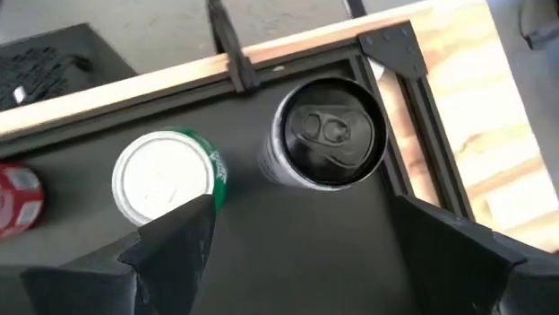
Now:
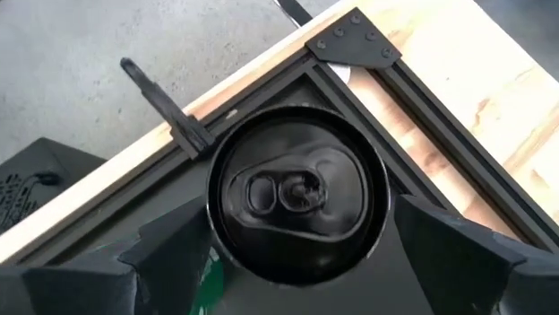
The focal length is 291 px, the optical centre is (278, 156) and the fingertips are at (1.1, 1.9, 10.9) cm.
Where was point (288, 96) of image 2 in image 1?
[326, 71]
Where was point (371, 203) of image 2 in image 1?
[370, 156]
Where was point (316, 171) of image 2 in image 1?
[348, 125]
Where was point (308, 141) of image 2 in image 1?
[349, 105]
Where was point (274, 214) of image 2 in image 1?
[311, 140]
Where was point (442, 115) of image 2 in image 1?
[438, 133]
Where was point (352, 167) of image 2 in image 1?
[368, 131]
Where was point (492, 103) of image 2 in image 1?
[480, 139]
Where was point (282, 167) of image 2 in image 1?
[329, 113]
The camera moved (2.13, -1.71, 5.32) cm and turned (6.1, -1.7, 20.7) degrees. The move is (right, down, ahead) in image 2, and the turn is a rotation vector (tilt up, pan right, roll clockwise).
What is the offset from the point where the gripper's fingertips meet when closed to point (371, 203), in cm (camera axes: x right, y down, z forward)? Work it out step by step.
Same point in image 1: (370, 156)
Lens distortion: small
Without the rotation = (370, 156) rotated by (-6.1, 1.7, -20.7) degrees = (379, 152)
Disparity in y = 152 - 203 = -51 px
Pixels from centre = 152 - 156 = -4 px
Depth = (focal length * move down - pixels from centre * move ahead) / disparity = (291 * (-1.71) - (-4) * 5.32) / (-51) = (-497.61 - (-21.28)) / (-51) = -476.33 / (-51) = 9.3 cm
Right of the camera = (x - centre x) * depth / focal length = (371 - 278) * 9.3 / 291 = 3.0 cm
Down from the camera = (y - centre y) * depth / focal length = (203 - 156) * 9.3 / 291 = 1.5 cm
Offset = (right, down, depth) - fingertips = (3.0, 1.5, 9.3) - (1.1, 1.9, 10.9) = (1.9, -0.4, -1.6) cm
Between the fingers? yes
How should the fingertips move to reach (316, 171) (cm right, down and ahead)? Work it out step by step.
Same point in image 1: (348, 125)
Lens distortion: small
Without the rotation = (348, 125) rotated by (-6.1, 1.7, -20.7) degrees = (346, 131)
Disparity in y = 131 - 171 = -40 px
Pixels from centre = 131 - 156 = -25 px
Depth = (focal length * move down - pixels from centre * move ahead) / disparity = (291 * (-1.71) - (-25) * 5.32) / (-40) = (-497.61 - (-133)) / (-40) = -364.61 / (-40) = 9.1 cm
Right of the camera = (x - centre x) * depth / focal length = (316 - 278) * 9.1 / 291 = 1.2 cm
Down from the camera = (y - centre y) * depth / focal length = (171 - 156) * 9.1 / 291 = 0.5 cm
Offset = (right, down, depth) - fingertips = (1.2, 0.5, 9.1) - (1.1, 1.9, 10.9) = (0.1, -1.4, -1.8) cm
Between the fingers? no
